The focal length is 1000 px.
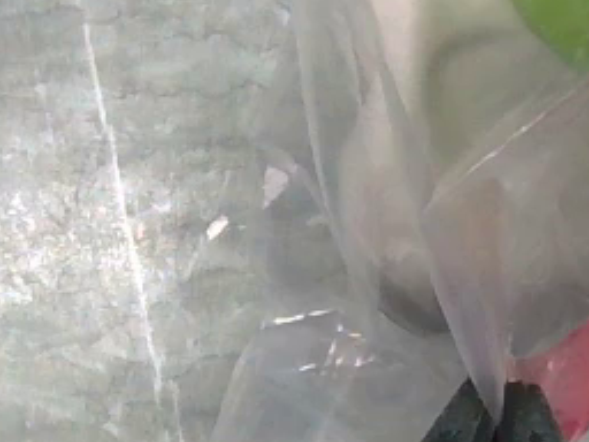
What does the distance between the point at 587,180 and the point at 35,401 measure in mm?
109

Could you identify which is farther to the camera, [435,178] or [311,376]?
[311,376]

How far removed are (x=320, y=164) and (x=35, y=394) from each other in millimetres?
69

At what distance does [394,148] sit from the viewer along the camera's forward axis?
15.9 centimetres

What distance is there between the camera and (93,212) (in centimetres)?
18.2

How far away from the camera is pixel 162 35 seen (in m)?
0.170

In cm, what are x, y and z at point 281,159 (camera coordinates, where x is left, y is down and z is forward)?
(0.1, -1.0, 17.8)

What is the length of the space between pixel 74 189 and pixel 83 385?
39 millimetres

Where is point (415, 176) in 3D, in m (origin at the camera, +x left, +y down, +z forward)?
(-0.019, -0.007, 0.158)

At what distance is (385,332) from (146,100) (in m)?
0.060

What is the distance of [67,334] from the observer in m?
0.192

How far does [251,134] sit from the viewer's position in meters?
0.177

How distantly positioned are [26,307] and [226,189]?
1.61 inches

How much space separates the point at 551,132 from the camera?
0.150 meters

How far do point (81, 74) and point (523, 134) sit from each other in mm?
72

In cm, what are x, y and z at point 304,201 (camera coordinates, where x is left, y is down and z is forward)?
(-0.3, -0.3, 18.1)

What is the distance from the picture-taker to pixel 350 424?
0.199 metres

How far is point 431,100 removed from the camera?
156mm

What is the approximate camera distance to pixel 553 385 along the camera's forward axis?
6.64 inches

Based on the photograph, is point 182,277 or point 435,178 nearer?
point 435,178
